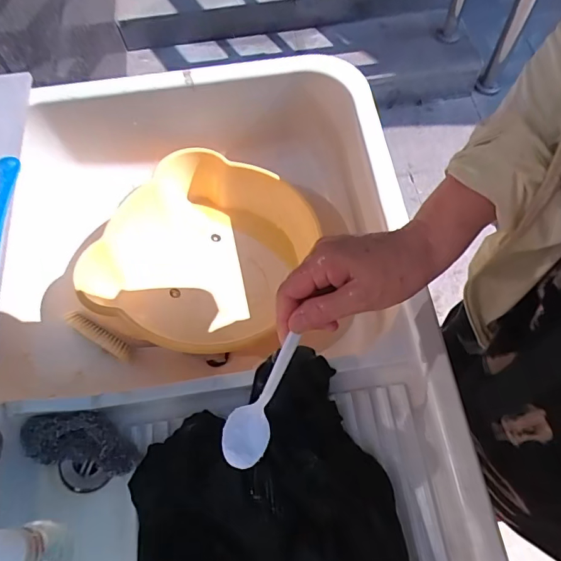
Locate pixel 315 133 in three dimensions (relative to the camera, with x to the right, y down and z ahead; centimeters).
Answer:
(5.9, -25.0, 77.4)

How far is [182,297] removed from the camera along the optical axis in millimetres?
714

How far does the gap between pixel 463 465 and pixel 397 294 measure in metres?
0.22

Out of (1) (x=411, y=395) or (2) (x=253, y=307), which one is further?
(2) (x=253, y=307)

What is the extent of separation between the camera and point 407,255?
326 millimetres

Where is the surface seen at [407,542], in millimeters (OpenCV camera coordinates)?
(123, 254, 442)

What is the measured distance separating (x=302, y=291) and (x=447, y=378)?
214mm

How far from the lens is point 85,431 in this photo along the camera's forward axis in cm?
49.2

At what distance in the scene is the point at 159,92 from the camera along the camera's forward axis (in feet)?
2.19

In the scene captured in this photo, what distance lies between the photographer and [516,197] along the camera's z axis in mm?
318

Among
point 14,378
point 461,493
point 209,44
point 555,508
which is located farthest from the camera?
point 209,44

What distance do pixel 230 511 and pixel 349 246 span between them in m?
0.30

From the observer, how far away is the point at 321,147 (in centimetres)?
79.8

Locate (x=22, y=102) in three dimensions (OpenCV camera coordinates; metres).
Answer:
(-0.369, -0.254, 0.652)

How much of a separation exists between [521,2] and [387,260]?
1697mm

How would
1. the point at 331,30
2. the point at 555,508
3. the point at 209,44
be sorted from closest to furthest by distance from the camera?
the point at 555,508
the point at 209,44
the point at 331,30

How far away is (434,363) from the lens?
1.569 ft

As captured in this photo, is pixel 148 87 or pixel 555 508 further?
pixel 148 87

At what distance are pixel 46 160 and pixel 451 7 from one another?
178.3 cm

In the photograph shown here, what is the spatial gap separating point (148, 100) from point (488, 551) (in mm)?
691

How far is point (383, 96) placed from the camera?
1785 mm

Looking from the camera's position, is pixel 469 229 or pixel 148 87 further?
pixel 148 87

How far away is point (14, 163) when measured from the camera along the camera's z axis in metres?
0.58
